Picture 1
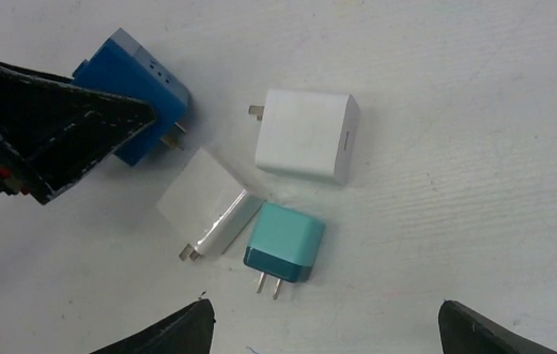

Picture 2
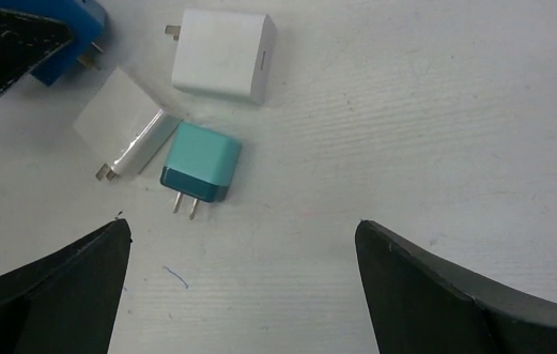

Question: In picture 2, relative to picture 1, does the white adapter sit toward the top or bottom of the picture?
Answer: Top.

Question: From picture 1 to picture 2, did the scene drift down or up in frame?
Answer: Up.

